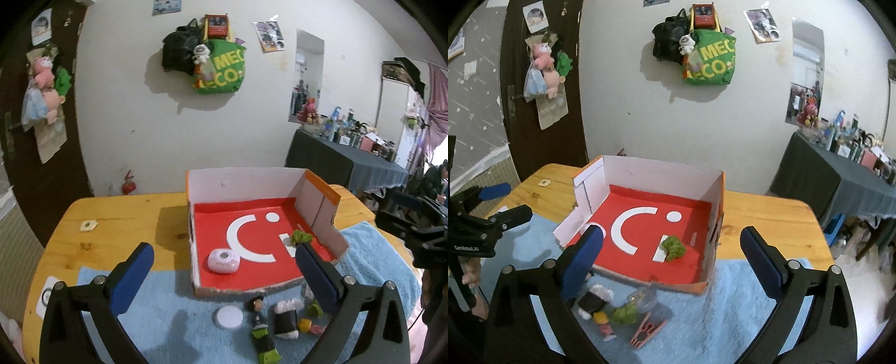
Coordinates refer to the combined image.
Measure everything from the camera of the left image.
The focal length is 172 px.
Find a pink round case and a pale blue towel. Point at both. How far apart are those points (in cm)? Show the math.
Pink round case: pixel (223, 261), depth: about 25.2 cm
Pale blue towel: pixel (179, 319), depth: about 18.9 cm
Difference across the image: about 9.5 cm
Depth difference = 25.2 - 18.9 = 6.3 cm
Straight-line distance = sqrt(difference across the image^2 + depth difference^2) = sqrt(9.5^2 + 6.3^2) = 11.4 cm
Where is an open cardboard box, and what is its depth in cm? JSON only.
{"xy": [243, 179], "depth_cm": 36.9}
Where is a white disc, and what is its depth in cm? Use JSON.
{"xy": [229, 316], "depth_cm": 19.2}
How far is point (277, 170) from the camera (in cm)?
37.1
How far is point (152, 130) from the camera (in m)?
1.128
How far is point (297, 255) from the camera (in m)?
0.101
